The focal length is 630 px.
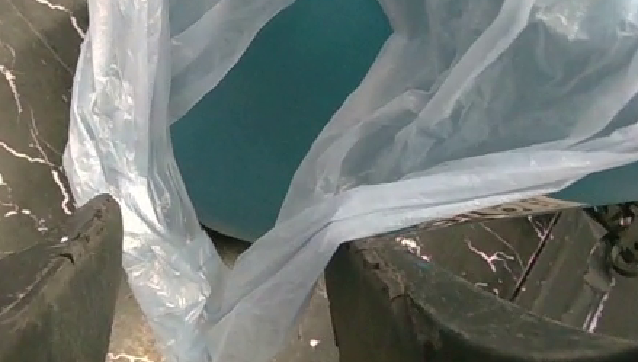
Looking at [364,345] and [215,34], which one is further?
[215,34]

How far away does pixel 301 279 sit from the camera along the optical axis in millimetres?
128

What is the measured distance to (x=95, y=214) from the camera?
0.125m

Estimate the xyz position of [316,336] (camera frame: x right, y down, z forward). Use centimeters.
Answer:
(-0.3, 8.9, 37.4)

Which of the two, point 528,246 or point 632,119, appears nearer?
point 632,119

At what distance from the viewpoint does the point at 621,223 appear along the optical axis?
542 millimetres

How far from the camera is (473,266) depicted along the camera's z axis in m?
0.452

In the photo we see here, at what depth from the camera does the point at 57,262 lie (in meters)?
0.096

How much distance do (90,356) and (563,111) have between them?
97 millimetres

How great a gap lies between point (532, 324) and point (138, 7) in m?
0.098

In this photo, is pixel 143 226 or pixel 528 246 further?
pixel 528 246

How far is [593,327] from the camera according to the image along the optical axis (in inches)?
19.66

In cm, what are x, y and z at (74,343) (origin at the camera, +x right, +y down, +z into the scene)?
(-4.1, 2.7, 10.2)

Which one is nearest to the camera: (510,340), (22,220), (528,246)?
(510,340)

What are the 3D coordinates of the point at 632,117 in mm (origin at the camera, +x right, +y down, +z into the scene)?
(52, -11, 113)

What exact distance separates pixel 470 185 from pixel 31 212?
0.824 feet

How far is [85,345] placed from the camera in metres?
0.109

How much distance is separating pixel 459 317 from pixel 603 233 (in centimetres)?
50.2

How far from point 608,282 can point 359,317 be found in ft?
1.536

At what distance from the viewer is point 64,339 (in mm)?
95

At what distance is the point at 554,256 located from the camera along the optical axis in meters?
0.502

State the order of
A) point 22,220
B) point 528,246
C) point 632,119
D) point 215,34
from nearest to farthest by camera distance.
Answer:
point 632,119 < point 215,34 < point 22,220 < point 528,246

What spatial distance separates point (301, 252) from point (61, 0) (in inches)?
10.84
